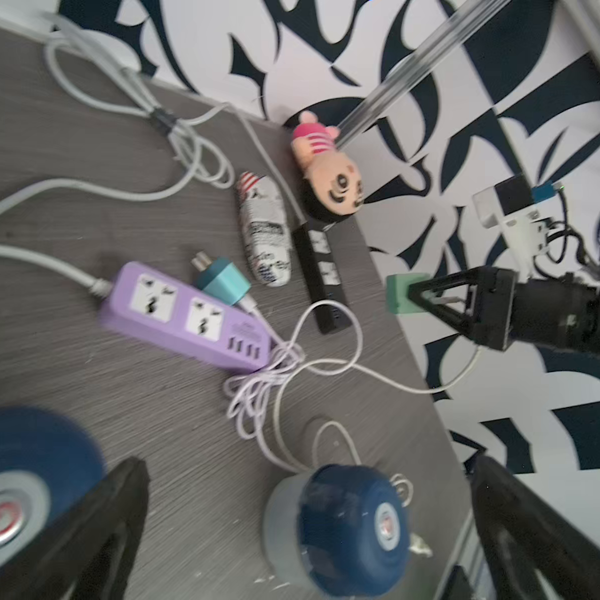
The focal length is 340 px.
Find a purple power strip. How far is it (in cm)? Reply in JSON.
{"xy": [154, 309], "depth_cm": 28.9}
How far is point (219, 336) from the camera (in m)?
0.33
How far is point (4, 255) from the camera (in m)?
0.25
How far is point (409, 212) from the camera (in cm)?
70.3
